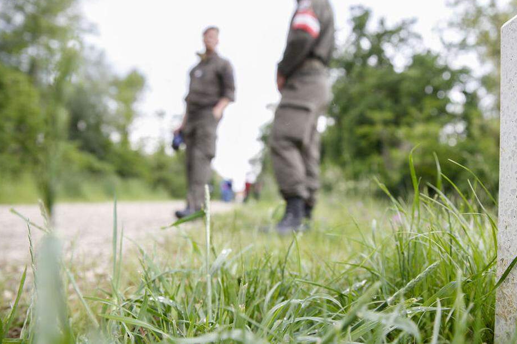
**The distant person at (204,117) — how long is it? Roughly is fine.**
1.7 m

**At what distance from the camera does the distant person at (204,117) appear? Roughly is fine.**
4.2 m

